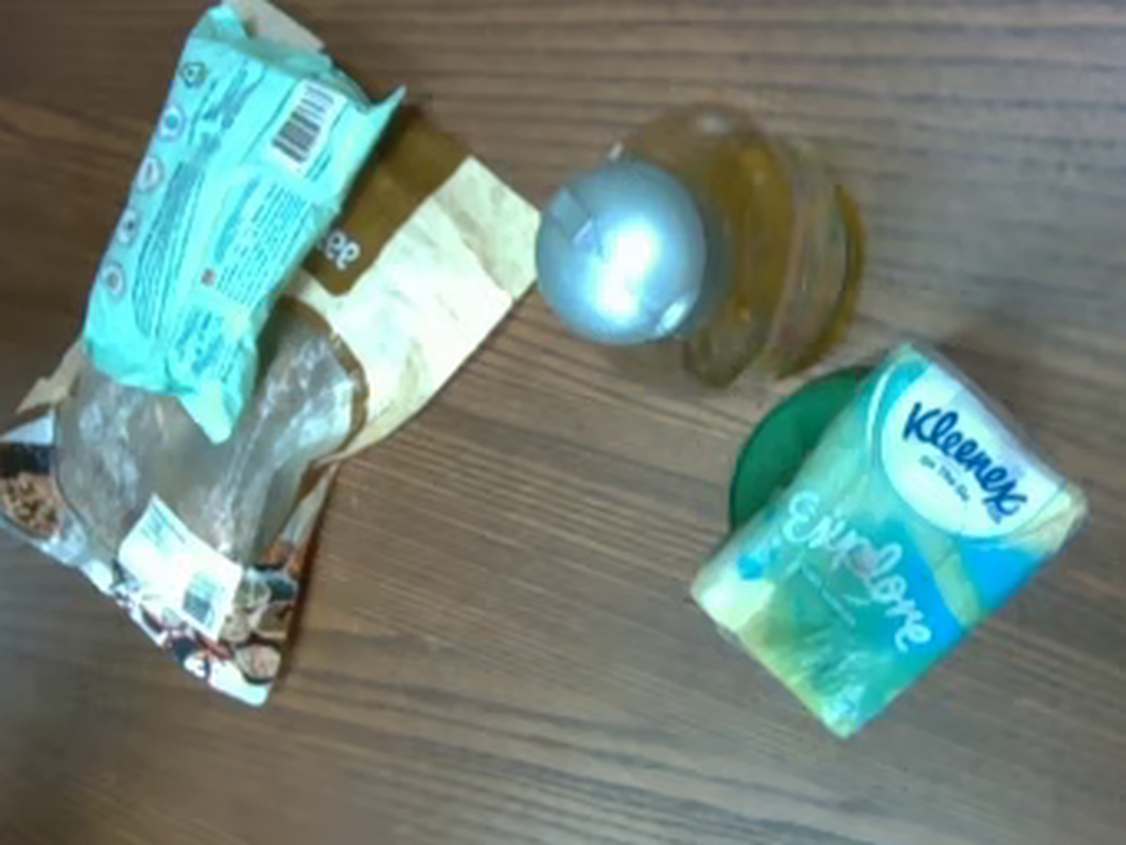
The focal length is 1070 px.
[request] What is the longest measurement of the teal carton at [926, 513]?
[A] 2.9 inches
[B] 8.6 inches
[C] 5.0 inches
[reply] [A]
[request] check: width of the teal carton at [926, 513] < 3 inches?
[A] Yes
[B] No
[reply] [A]
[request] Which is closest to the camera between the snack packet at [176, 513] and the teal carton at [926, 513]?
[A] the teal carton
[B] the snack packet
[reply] [A]
